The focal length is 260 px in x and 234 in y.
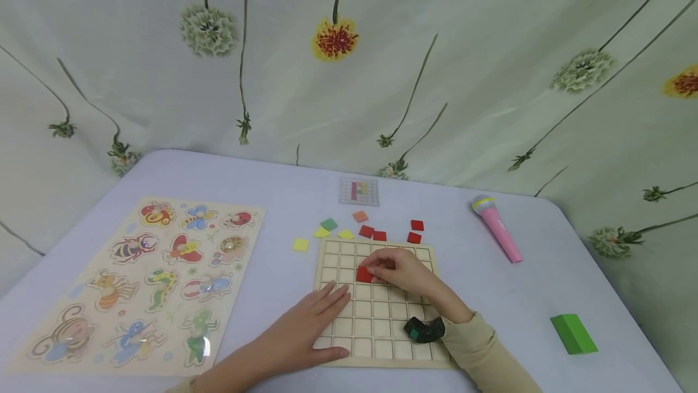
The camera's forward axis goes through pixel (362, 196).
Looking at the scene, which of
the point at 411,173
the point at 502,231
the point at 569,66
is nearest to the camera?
the point at 569,66

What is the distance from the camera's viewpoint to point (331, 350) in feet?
1.164

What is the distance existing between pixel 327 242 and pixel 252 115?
1.068 feet

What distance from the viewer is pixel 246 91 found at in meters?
0.507

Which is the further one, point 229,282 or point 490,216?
point 490,216

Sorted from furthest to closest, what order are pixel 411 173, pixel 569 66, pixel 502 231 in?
pixel 411 173 > pixel 502 231 > pixel 569 66

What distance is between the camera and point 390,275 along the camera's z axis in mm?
415

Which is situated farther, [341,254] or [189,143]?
[189,143]

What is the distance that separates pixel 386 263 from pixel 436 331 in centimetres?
13.5

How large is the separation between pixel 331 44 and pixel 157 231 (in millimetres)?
447

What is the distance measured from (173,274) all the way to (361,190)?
0.386 metres

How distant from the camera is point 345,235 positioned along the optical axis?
1.691ft

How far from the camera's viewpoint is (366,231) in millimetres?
533

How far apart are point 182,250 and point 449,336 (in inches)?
17.35

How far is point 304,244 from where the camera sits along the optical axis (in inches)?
19.12

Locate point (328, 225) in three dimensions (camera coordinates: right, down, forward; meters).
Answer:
(-0.068, 0.064, 0.524)

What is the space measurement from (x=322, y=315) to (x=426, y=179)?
17.05 inches

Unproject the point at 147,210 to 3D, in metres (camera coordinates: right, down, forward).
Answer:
(-0.388, 0.027, 0.475)

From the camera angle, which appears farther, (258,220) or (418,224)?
(418,224)

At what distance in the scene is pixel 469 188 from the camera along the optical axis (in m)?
0.678

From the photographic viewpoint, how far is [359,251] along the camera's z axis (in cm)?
49.4

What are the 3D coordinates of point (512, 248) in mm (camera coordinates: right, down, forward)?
(306, 116, 538)

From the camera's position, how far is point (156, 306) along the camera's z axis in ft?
1.225
